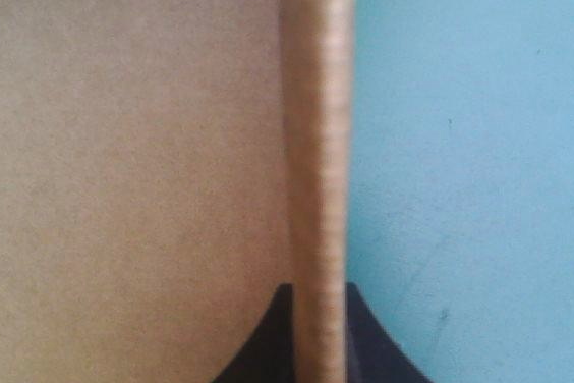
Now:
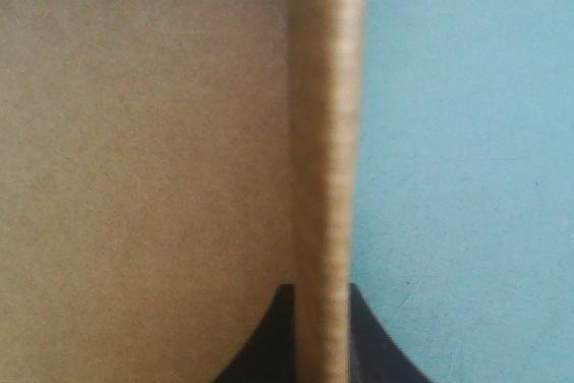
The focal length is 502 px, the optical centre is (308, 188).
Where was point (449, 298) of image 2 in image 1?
[353, 215]
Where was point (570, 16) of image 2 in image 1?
out of view
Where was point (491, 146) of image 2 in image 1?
[410, 81]
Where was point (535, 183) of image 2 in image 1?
[446, 117]
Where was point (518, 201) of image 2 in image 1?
[428, 132]
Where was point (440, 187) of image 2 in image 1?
[358, 117]
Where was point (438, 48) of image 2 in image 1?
out of view
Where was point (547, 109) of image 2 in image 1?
[467, 49]
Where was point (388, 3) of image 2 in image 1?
out of view
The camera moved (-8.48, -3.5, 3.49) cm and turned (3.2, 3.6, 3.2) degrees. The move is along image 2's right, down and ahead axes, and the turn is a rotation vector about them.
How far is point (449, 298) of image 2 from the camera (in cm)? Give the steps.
In image 1: (353, 215)
Lens distortion: small
Without the rotation = (353, 215) rotated by (-3.2, -3.6, -3.2) degrees = (324, 241)
Parallax in x = 324 − 449 = -125 px
Pixels from centre = 324 − 308 = 16 px
Depth = (focal length × move right − pixels from centre × move ahead) / parallax = (502 × (-8.48) − 16 × 3.49) / (-125) = (-4256.96 − 55.84) / (-125) = -4312.8 / (-125) = 34.5 cm
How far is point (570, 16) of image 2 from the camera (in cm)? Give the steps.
In image 1: out of view, so can't triangulate
Depth by eye ≈ 41.0 cm
